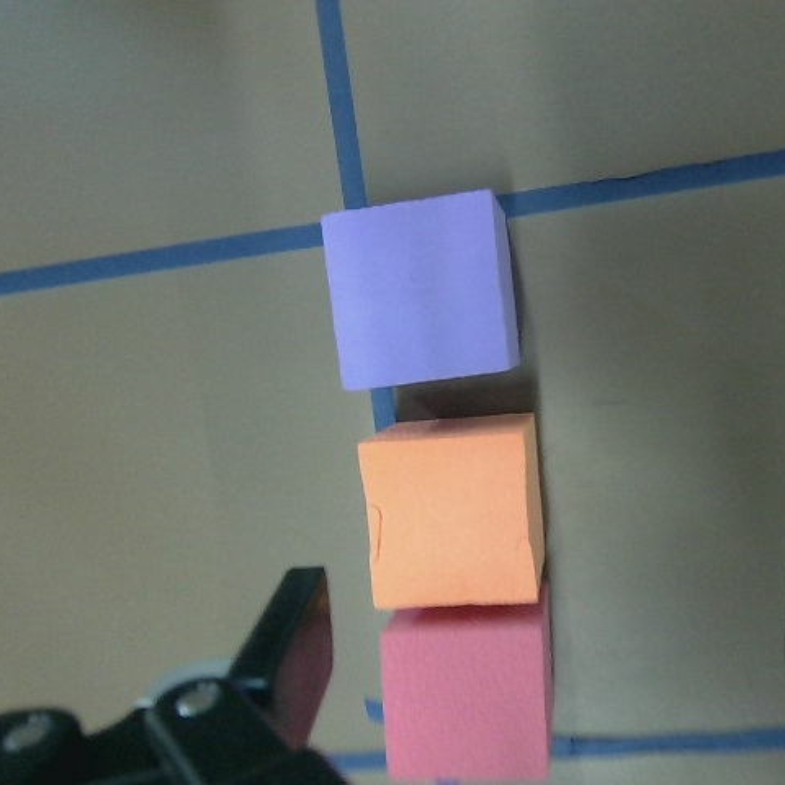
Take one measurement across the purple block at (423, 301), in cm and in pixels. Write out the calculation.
True size ≈ 6.3 cm
Endpoints: (410, 201), (433, 378)
Size in the image = √((433 − 410)² + (378 − 201)²) = 178 px
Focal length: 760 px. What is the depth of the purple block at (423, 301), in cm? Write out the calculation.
Depth = focal length × true size ÷ size in the image = 760 × 6.3 ÷ 178 = 26.9 cm
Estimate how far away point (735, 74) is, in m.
0.30
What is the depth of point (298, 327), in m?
0.33
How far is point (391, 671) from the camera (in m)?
0.28
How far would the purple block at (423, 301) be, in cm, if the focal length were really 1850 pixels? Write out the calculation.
Depth = focal length × true size ÷ size in the image = 1850 × 6.3 ÷ 178 = 65.5 cm
